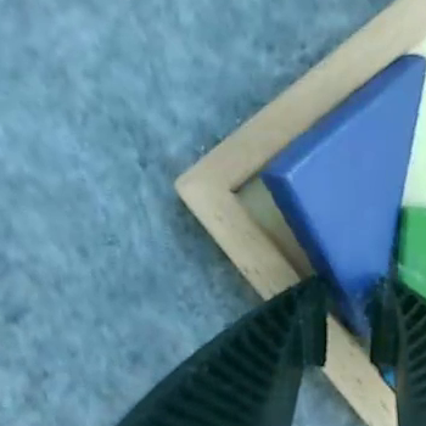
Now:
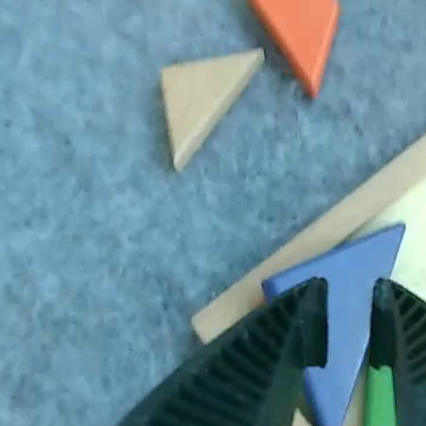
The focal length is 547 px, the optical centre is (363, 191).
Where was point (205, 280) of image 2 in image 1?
[189, 131]
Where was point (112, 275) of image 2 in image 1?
[70, 123]
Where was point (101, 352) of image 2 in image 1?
[71, 218]
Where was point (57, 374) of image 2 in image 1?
[22, 243]
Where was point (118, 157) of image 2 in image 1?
out of view
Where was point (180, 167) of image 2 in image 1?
out of view
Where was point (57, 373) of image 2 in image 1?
[22, 242]
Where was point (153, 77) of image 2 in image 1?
out of view
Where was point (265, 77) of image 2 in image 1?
out of view
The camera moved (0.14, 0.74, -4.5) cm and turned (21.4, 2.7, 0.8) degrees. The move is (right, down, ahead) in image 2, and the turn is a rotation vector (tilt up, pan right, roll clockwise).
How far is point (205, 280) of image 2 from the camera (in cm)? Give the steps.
Match in image 1: (189, 131)
Lens distortion: small
Corrected for the turn = (189, 131) rotated by (-21.4, -2.7, -0.8) degrees = (155, 343)
Shift in y = 343 - 280 = 63 px
Pixels from centre = 343 - 191 = 152 px
Depth = (focal length × move down - pixels from centre × move ahead) / shift = (547 × 0.74 - 152 × (-4.5)) / 63 = (404.78 - (-684)) / 63 = 1088.78 / 63 = 17.3 cm
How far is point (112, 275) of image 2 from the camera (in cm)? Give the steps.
Match in image 1: (70, 123)
Lens distortion: small
Corrected for the turn = (70, 123) rotated by (-21.4, -2.7, -0.8) degrees = (28, 336)
Shift in x = 28 - 112 = -84 px
Pixels from centre = 28 - 363 = -335 px
Depth = (focal length × move right - pixels from centre × move ahead) / shift = (547 × 0.14 - (-335) × (-4.5)) / (-84) = (76.58 - 1507.5) / (-84) = -1430.92 / (-84) = 17.0 cm
